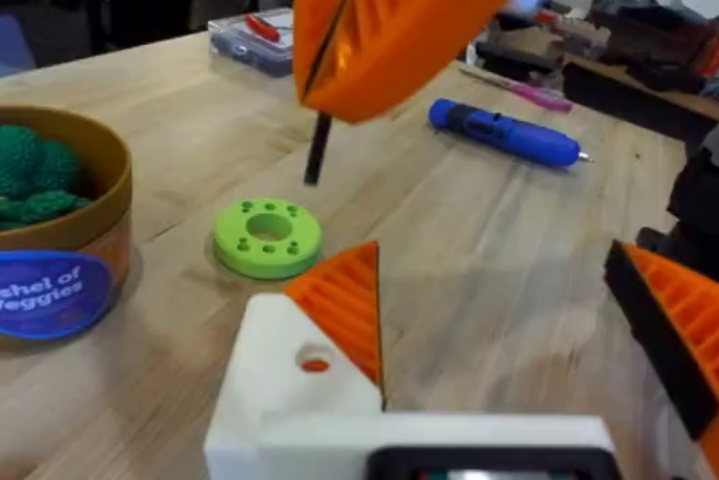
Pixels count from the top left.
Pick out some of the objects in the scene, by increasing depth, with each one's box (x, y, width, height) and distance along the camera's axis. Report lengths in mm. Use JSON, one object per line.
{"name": "green plastic ring", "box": [213, 199, 109, 81], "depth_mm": 423}
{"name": "blue electric screwdriver", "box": [428, 99, 163, 68], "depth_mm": 645}
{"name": "clear plastic box", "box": [208, 8, 86, 70], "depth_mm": 713}
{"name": "red tool", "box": [246, 14, 34, 28], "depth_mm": 723}

